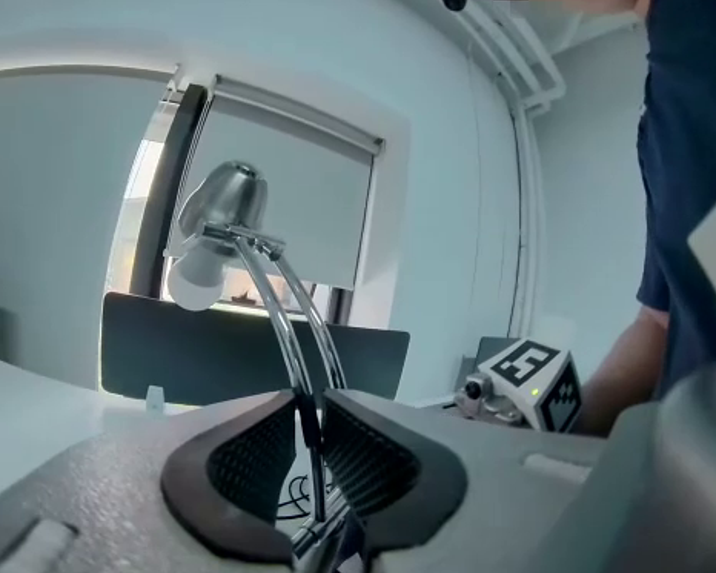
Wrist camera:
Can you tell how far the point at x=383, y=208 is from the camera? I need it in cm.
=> Roughly 88.5 centimeters.
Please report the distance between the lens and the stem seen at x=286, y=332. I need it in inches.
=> Roughly 4.4 inches.
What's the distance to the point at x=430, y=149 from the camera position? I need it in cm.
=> Roughly 87.7 centimeters.
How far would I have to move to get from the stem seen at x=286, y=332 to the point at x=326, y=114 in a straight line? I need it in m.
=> Roughly 0.969 meters.
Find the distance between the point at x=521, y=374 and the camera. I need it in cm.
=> Roughly 18.9 centimeters.
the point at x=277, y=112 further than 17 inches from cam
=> Yes.
